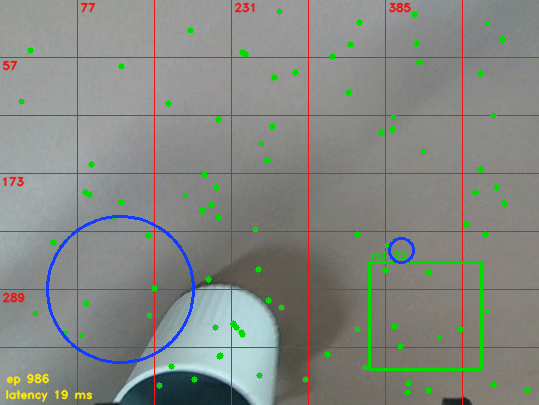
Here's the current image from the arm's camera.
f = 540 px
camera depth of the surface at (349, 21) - 29.4cm
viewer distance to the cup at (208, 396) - 32.4cm
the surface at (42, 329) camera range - 36.3cm
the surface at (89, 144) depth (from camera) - 32.5cm
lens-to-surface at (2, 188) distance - 33.7cm
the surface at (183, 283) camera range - 34.5cm
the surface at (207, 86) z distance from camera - 31.1cm
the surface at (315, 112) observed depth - 31.0cm
